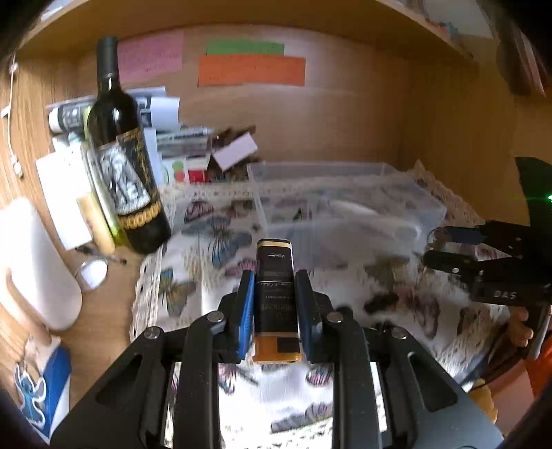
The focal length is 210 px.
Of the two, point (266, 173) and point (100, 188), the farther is point (266, 173).
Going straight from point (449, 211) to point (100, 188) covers 64.5 centimeters.
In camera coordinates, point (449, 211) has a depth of 36.0 centimeters.
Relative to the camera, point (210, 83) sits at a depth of 30.8 centimeters.
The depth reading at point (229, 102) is 34.2 centimeters.
